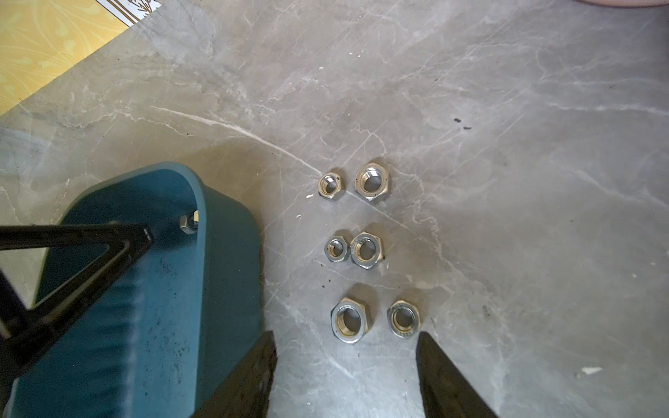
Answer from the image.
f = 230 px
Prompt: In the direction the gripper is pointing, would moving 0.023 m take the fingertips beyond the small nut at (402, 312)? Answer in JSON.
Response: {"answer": false}

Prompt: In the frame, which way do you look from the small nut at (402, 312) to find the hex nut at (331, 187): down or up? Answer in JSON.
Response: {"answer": "up"}

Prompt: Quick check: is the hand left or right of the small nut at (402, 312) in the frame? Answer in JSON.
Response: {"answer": "left"}

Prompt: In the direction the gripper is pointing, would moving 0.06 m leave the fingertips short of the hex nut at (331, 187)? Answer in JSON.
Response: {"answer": true}

